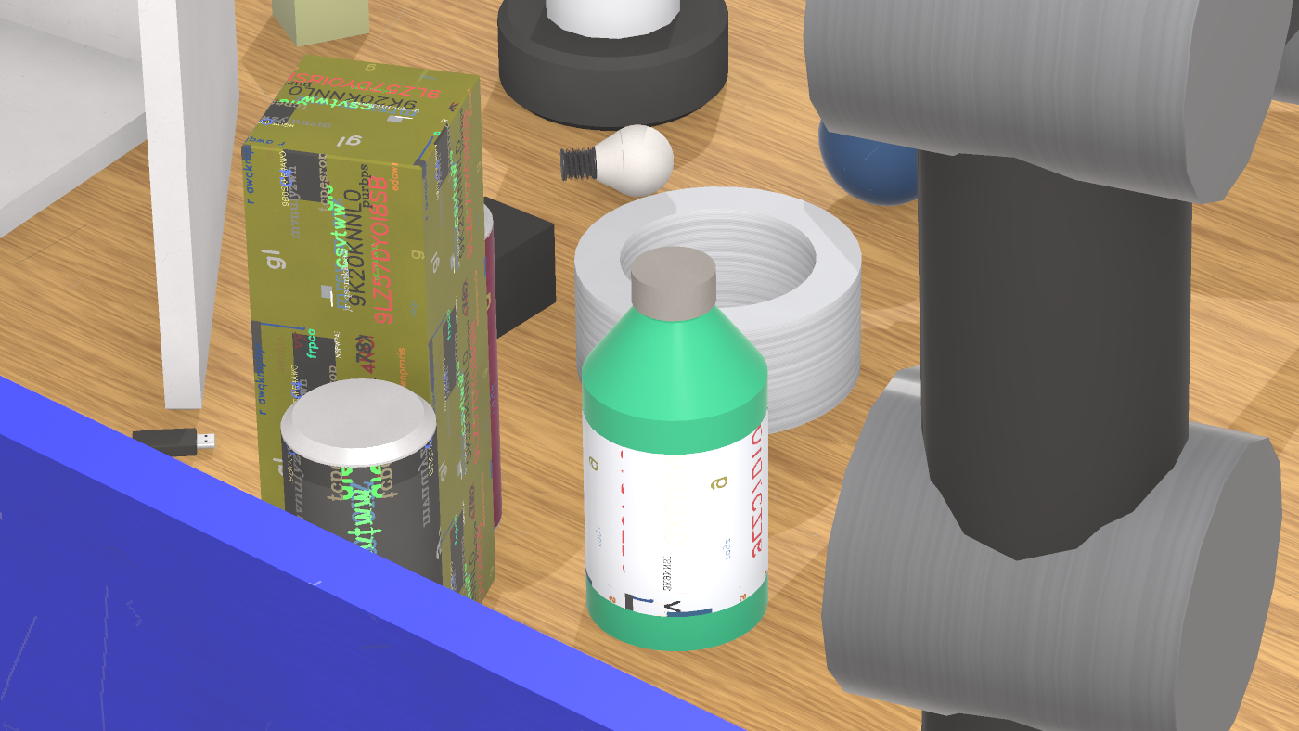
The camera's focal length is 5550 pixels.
> From the image, estimate how long the bottle really is. Round it.
About 15 cm.
> Tell me the width of the bottle in the real world. Round it.
About 7 cm.
> Straight-line distance, the bottle near (675, 465) to the bulb near (623, 161)? Round it.
About 33 cm.
